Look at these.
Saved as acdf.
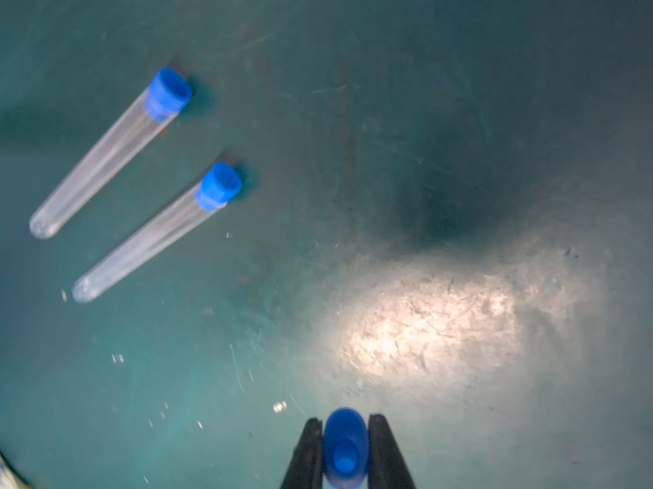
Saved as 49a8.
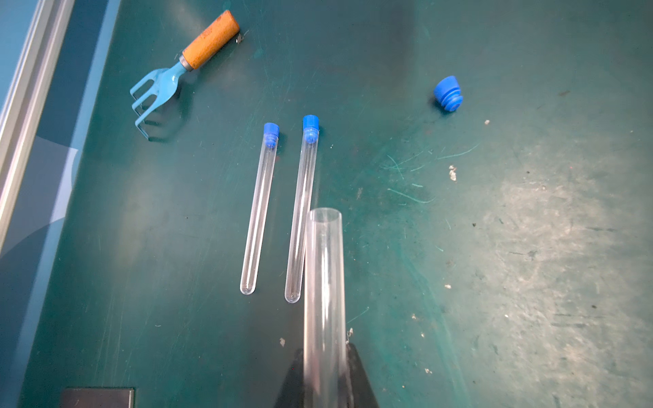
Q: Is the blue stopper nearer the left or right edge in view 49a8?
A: right
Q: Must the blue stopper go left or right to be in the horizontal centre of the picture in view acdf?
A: right
